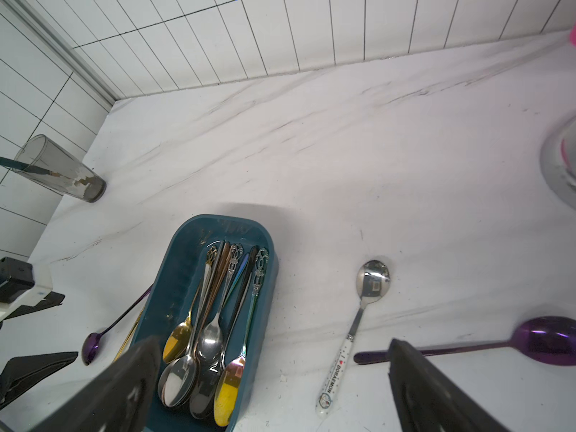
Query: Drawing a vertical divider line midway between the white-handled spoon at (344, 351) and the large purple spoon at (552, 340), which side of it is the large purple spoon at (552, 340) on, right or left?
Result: right
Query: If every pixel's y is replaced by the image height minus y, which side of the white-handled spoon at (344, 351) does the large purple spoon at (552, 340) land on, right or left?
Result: right
